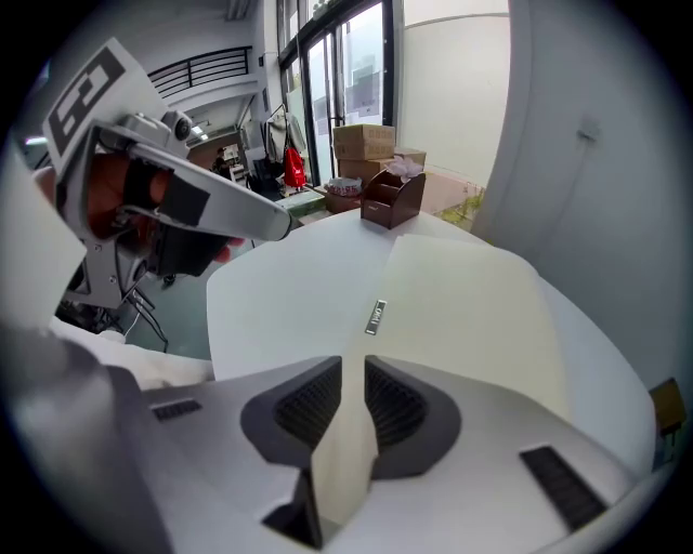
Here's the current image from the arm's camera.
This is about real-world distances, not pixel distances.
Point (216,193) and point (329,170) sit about 102.8 inches from each other.
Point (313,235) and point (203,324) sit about 48.5 inches from each other.
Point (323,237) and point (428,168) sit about 50.8 inches from each other.
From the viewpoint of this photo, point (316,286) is 10.4 inches away.
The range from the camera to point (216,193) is 2.5 inches.
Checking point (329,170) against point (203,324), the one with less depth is point (203,324).
